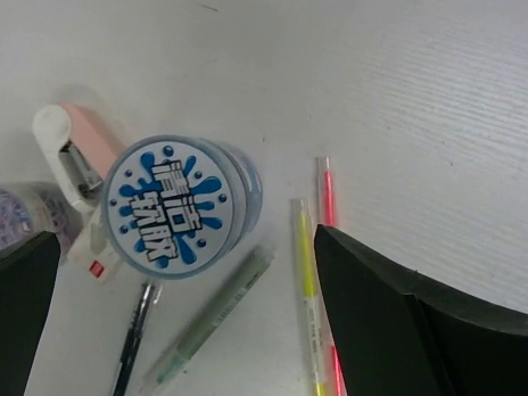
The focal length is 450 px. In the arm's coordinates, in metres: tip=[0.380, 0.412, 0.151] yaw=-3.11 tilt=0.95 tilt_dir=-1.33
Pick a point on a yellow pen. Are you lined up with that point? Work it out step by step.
Yellow pen: pixel (311, 297)
Where the gripper would land if it went straight down: (217, 230)
Gap right in the image: about 0.034 m
Gap up in the image: about -0.040 m
Image right, in the arm's axes = (cos(yaw), sin(yaw)) = (cos(-3.11), sin(-3.11)) = (-1.000, -0.032)
Image up, in the arm's axes = (-sin(yaw), cos(yaw)) = (0.032, -1.000)
Move = gap right * image right + gap up * image up = 0.034 * (-1.000, -0.032) + (-0.040) * (0.032, -1.000) = (-0.035, 0.039) m
Goal = tip + move = (0.380, 0.412) + (-0.035, 0.039) = (0.345, 0.451) m
Length of the move = sqrt((-0.035)^2 + 0.039^2) = 0.052 m
Lined up (within 0.02 m)? 0.052 >= 0.02, so no
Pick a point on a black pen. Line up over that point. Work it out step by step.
Black pen: pixel (149, 290)
Where the gripper would land if it went straight down: (217, 230)
Gap right in the image: about -0.061 m
Gap up in the image: about -0.041 m
Image right, in the arm's axes = (cos(yaw), sin(yaw)) = (cos(-3.11), sin(-3.11)) = (-1.000, -0.032)
Image up, in the arm's axes = (-sin(yaw), cos(yaw)) = (0.032, -1.000)
Move = gap right * image right + gap up * image up = -0.061 * (-1.000, -0.032) + (-0.041) * (0.032, -1.000) = (0.060, 0.043) m
Goal = tip + move = (0.380, 0.412) + (0.060, 0.043) = (0.440, 0.455) m
Length of the move = sqrt(0.060^2 + 0.043^2) = 0.074 m
Lined up to begin with (within 0.02 m)? 0.074 >= 0.02, so no
